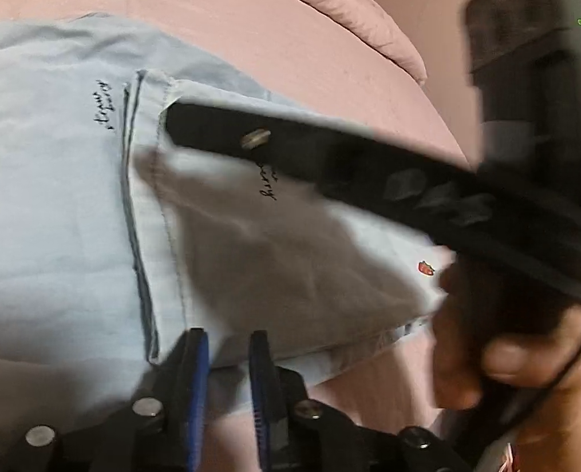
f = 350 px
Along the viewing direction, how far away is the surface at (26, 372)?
about 0.075 metres
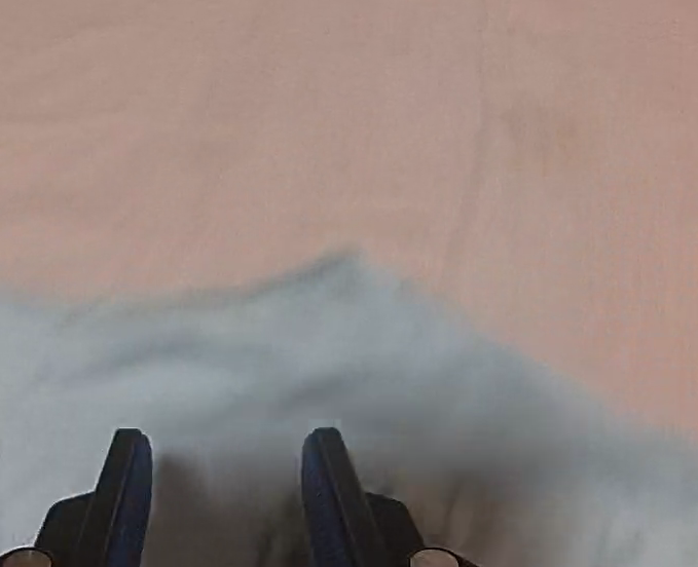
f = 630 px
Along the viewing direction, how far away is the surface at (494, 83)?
about 0.256 metres
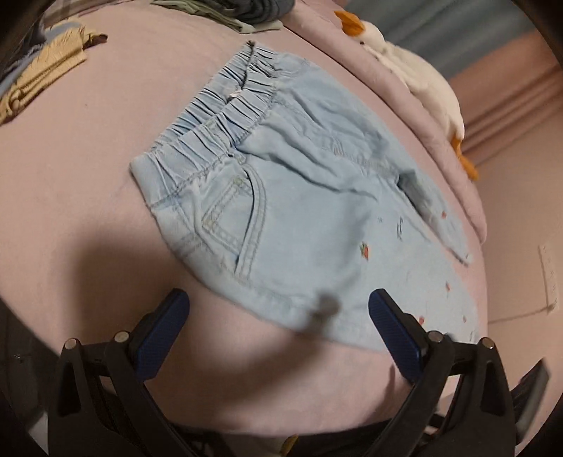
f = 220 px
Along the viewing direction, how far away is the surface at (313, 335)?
about 0.138 metres
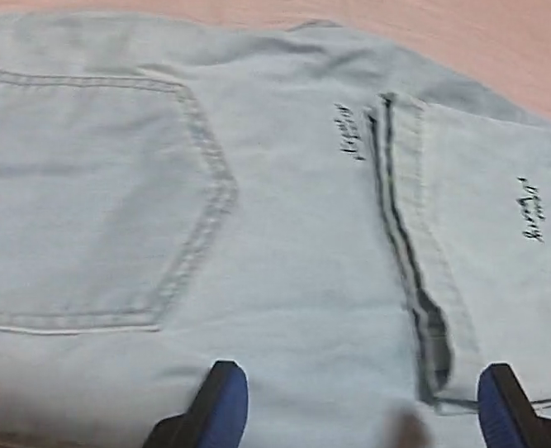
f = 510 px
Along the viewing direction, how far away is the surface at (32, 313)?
about 0.127 metres
